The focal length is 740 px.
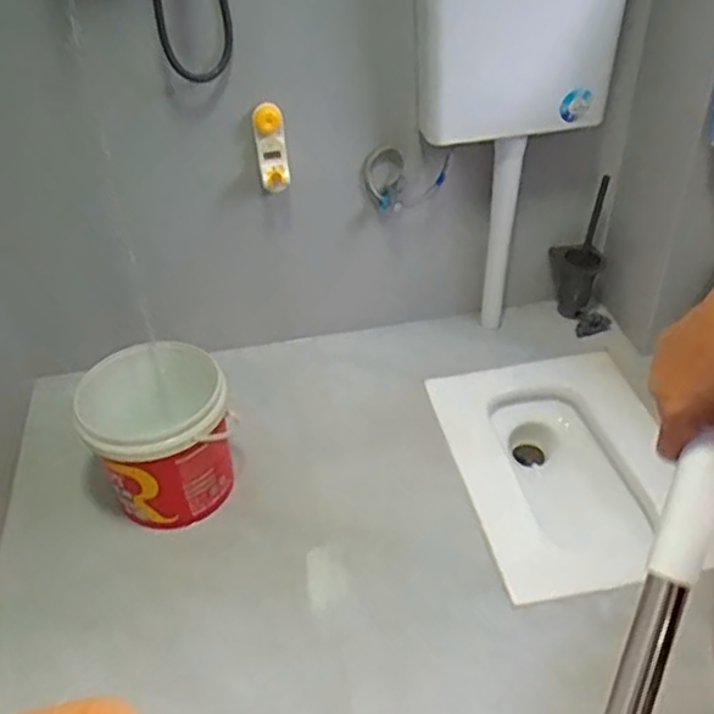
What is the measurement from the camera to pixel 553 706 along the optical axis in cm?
110.9

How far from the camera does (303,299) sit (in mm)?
1796

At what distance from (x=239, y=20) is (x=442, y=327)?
0.870 metres

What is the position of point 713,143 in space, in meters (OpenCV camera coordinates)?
(0.684, -0.410, 1.424)

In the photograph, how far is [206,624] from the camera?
1.356 m

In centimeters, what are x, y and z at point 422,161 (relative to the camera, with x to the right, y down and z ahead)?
(14.5, -43.5, 165.3)

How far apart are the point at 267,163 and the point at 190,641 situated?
0.931 meters

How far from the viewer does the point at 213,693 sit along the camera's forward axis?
127.8cm

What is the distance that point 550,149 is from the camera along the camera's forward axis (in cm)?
160.2

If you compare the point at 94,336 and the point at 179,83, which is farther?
the point at 94,336

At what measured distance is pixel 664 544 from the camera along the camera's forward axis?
0.454m

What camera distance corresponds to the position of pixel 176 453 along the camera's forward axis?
131.7 centimetres

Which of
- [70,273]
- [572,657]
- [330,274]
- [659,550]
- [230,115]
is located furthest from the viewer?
[330,274]

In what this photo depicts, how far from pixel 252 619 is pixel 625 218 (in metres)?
1.216

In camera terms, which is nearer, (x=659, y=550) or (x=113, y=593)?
(x=659, y=550)

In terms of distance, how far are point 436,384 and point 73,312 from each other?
2.715ft

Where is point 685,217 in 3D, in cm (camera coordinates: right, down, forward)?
(70.5, -30.0, 159.4)

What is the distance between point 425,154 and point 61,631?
3.940ft

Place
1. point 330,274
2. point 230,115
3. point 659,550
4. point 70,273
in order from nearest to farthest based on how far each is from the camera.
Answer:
point 659,550 < point 70,273 < point 230,115 < point 330,274

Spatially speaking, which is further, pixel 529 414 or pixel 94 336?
pixel 529 414

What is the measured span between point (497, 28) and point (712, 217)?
617mm

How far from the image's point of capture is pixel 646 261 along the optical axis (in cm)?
170.8

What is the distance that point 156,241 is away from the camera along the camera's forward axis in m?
1.419
